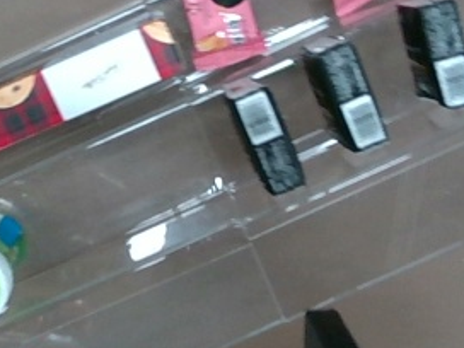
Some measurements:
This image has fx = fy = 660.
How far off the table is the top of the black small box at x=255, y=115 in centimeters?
14.4 centimeters
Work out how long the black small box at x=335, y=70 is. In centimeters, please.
7.8 centimeters
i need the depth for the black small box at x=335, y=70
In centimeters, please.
42.7 centimeters
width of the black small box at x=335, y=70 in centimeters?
3.6 centimeters
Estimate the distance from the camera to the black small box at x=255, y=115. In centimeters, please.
43.1 centimeters
